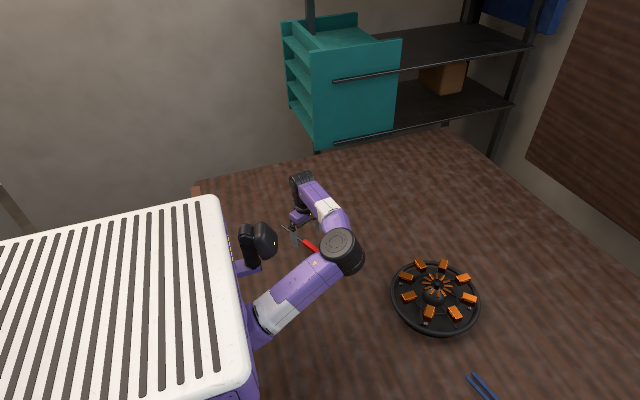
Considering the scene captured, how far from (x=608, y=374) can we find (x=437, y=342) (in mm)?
465

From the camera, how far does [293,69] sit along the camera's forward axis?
2.000 meters

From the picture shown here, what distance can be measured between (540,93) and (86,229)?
2.387 metres

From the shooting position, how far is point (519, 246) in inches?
54.40

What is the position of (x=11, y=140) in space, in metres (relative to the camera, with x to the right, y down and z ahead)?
(-1.828, -0.353, 2.131)

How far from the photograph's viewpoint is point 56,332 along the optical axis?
2.068ft

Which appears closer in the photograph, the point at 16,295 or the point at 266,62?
the point at 16,295

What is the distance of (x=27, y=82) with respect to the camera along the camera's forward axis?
198.0cm

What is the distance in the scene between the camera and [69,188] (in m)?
2.424

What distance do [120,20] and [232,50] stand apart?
607 millimetres

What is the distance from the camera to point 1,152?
2.153 metres

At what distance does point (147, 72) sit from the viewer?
214.4cm

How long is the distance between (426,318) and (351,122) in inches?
44.36

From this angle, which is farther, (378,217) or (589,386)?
(378,217)

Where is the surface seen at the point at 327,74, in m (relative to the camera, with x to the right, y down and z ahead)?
(0.035, -0.588, 1.684)

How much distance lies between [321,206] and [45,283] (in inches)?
25.90

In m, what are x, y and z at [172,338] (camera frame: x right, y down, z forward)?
(-0.252, 0.237, 0.614)

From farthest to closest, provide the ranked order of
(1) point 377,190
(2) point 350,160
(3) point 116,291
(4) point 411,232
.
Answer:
(2) point 350,160, (1) point 377,190, (4) point 411,232, (3) point 116,291

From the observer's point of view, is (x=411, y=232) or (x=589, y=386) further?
(x=411, y=232)

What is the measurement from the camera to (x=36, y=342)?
0.617 metres

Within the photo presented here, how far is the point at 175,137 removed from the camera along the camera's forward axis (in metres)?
2.445

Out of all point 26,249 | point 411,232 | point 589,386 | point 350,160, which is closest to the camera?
point 26,249

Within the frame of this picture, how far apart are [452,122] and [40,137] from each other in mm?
2939
